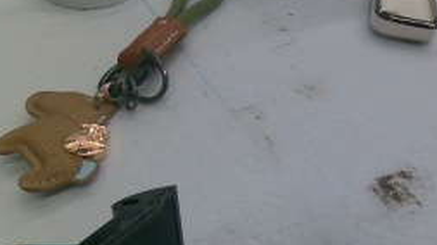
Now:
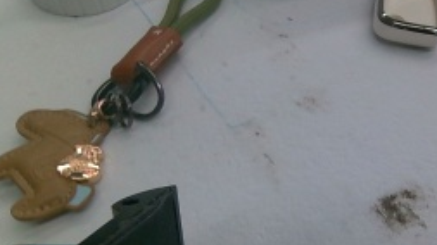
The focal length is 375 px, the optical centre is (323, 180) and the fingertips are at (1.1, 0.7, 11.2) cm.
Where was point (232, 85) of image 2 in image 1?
[234, 73]
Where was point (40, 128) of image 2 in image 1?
[48, 108]
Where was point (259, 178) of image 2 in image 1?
[260, 158]
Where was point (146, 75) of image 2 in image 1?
[152, 61]
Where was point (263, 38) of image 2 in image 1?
[264, 31]
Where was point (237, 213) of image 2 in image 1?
[238, 189]
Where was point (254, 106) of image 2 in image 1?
[255, 92]
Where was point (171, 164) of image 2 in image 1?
[174, 144]
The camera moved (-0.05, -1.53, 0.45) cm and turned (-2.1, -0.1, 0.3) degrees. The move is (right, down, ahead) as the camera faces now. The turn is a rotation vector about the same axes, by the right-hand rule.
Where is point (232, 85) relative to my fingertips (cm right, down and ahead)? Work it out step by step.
Same point in image 1: (234, 73)
Lens distortion: small
Corrected for the turn = (234, 73) rotated by (2.1, 0.1, -0.3) degrees = (233, 58)
Parallax in y = 58 - 85 = -27 px
Pixels from centre = 58 - 180 = -122 px
Depth = (focal length * move down - pixels from centre * move ahead) / parallax = (375 * (-1.53) - (-122) * 0.45) / (-27) = (-573.75 - (-54.9)) / (-27) = -518.85 / (-27) = 19.2 cm
Right of the camera = (x - centre x) * depth / focal length = (232 - 323) * 19.2 / 375 = -4.7 cm
Down from the camera = (y - centre y) * depth / focal length = (85 - 180) * 19.2 / 375 = -4.9 cm
Offset = (right, down, depth) - fingertips = (-4.7, -4.9, 19.2) - (1.1, 0.7, 11.2) = (-5.8, -5.6, 8.0) cm
Would the fingertips close on that exact spot? no
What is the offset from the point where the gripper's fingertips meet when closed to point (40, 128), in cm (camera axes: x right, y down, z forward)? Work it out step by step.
Same point in image 1: (48, 108)
Lens distortion: small
Corrected for the turn = (48, 108) rotated by (2.1, 0.1, -0.3) degrees = (46, 95)
Parallax in y = 95 - 128 = -33 px
Pixels from centre = 95 - 180 = -85 px
Depth = (focal length * move down - pixels from centre * move ahead) / parallax = (375 * (-1.53) - (-85) * 0.45) / (-33) = (-573.75 - (-38.25)) / (-33) = -535.5 / (-33) = 16.2 cm
Right of the camera: about -12.4 cm
Down from the camera: about -2.3 cm
Offset = (right, down, depth) - fingertips = (-12.4, -2.3, 16.2) - (1.1, 0.7, 11.2) = (-13.5, -3.0, 5.0) cm
Would the fingertips close on that exact spot? no
